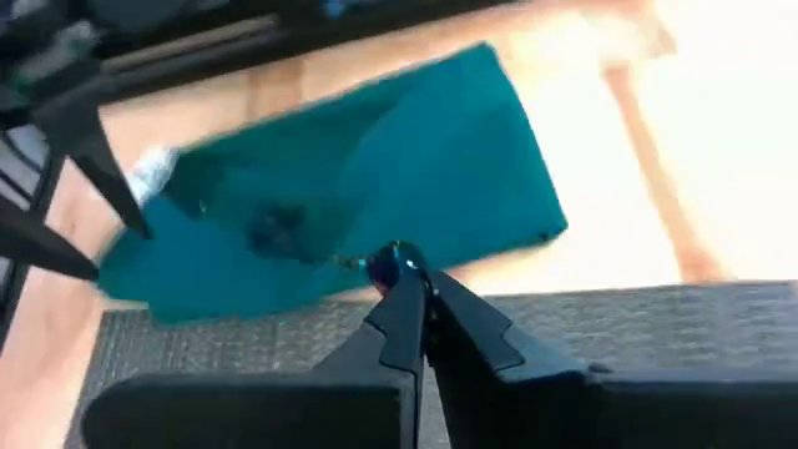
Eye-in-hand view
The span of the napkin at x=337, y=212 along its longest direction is 28.2 centimetres.
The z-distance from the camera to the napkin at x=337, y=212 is 24.1 centimetres.
